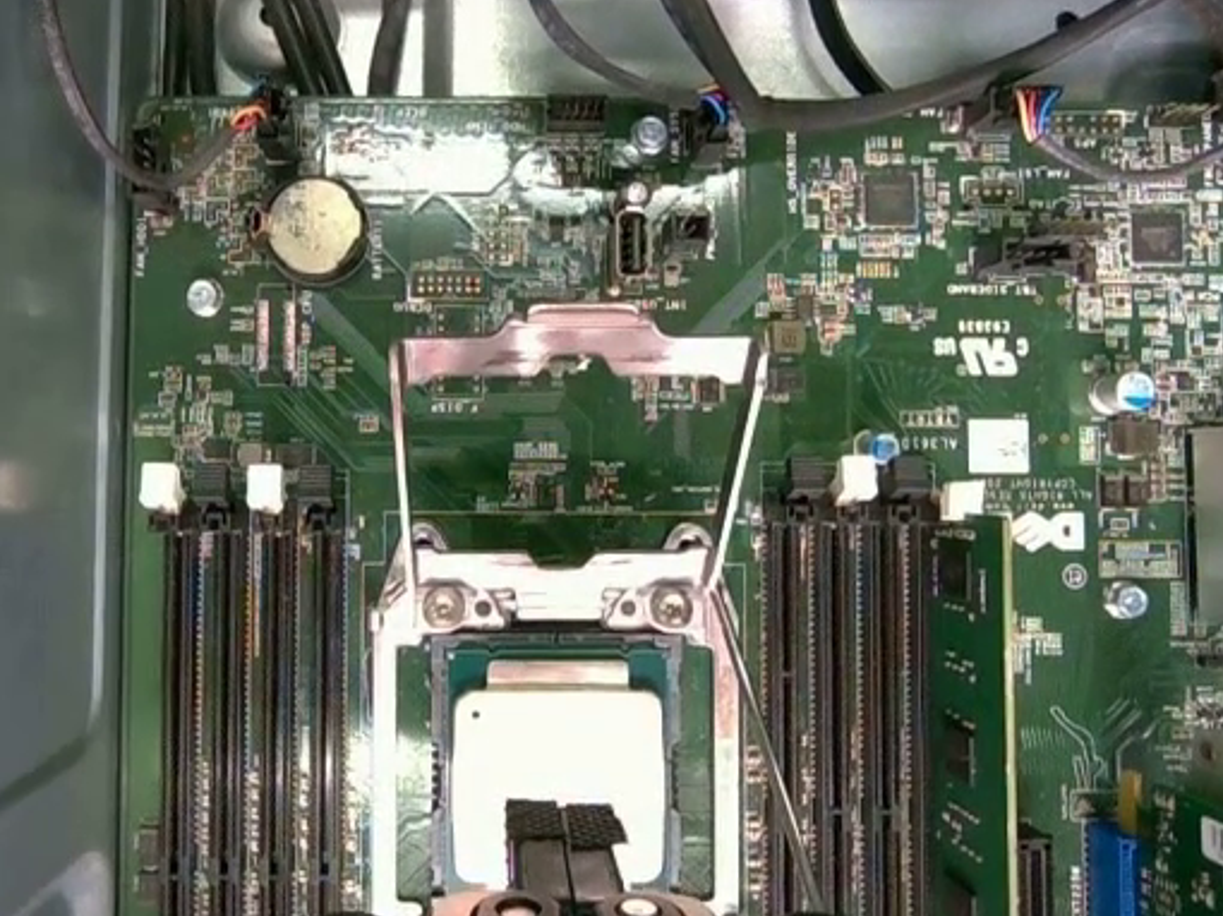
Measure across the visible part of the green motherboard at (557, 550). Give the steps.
Real size ≈ 22.5 cm
Edges: (128, 550), (1195, 550)
Size in the image = 1195 − 128 = 1067 px
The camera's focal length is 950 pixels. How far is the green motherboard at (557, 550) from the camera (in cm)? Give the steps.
Depth = focal length × real size ÷ size in the image = 950 × 22.5 ÷ 1067 = 20.0 cm
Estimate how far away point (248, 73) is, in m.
0.22
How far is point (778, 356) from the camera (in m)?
0.20
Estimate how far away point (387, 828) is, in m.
0.20
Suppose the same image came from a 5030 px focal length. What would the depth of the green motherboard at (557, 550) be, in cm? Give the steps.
Depth = focal length × real size ÷ size in the image = 5030 × 22.5 ÷ 1067 = 106.1 cm
